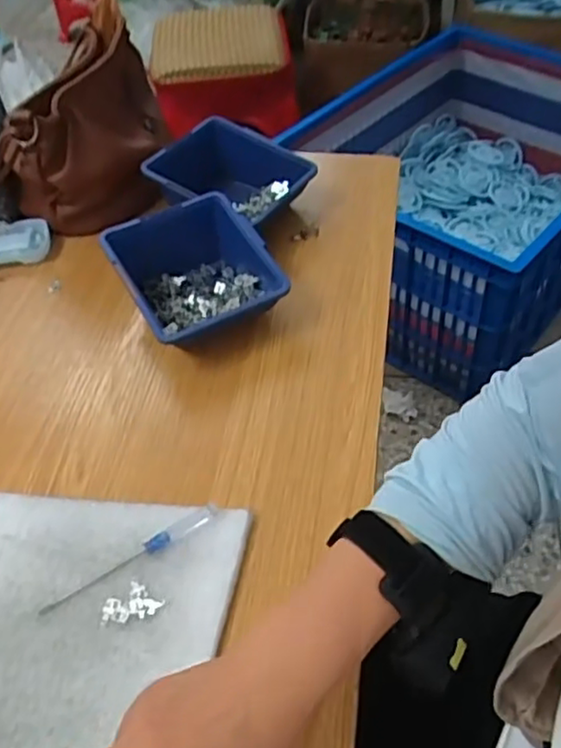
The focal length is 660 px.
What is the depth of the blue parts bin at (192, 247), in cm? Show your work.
Edges: (131, 294), (261, 237)
Physical span across the line of sight ≈ 12.9 cm
Span in pixels = √((261 − 131)² + (294 − 237)²) = 142 px
Distance from the camera = focal length × physical span ÷ span in pixels = 660 × 12.9 ÷ 142 = 60.0 cm
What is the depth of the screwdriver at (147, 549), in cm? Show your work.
Edges: (38, 615), (214, 508)
Physical span across the line of sight ≈ 14.0 cm
Span in pixels = √((214 − 38)² + (615 − 508)²) = 206 px
Distance from the camera = focal length × physical span ÷ span in pixels = 660 × 14.0 ÷ 206 = 44.9 cm
